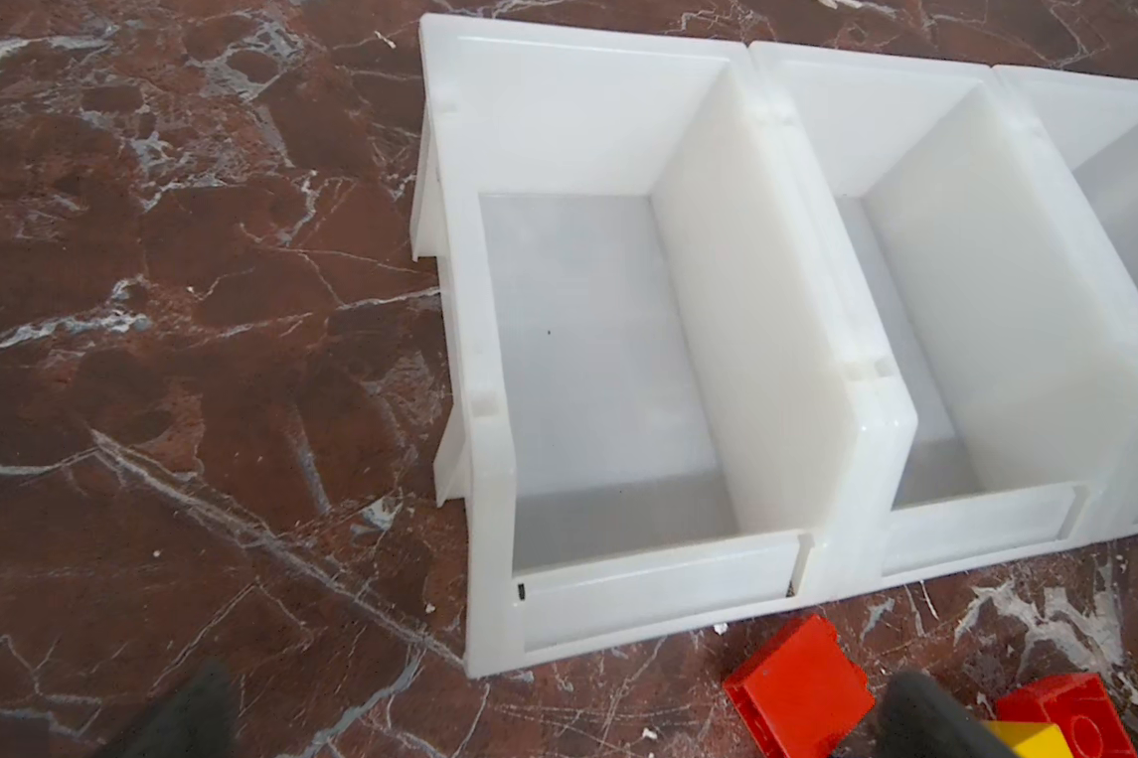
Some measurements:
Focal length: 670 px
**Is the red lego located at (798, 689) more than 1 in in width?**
yes

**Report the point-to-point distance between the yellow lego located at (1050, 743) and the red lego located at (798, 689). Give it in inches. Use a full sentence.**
The distance of the yellow lego located at (1050, 743) from the red lego located at (798, 689) is about 3.3 in.

